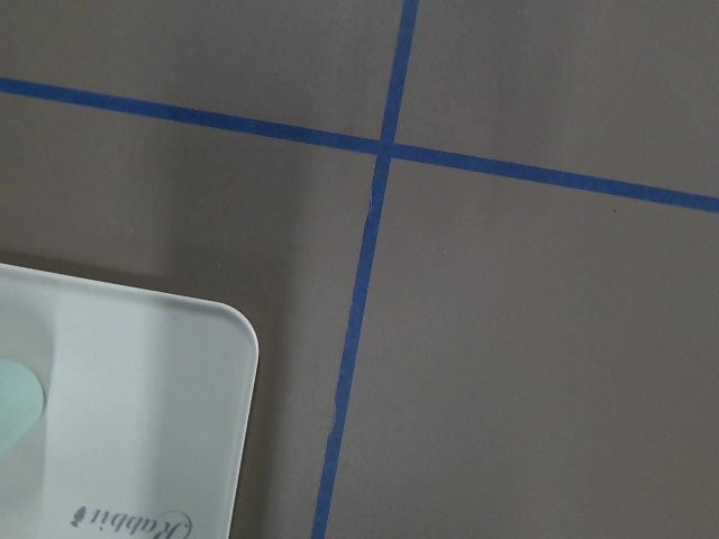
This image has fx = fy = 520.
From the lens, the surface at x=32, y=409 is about 36.6 centimetres away.
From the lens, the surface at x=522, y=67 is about 35.5 centimetres away.
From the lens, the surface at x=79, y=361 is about 37.1 centimetres away.
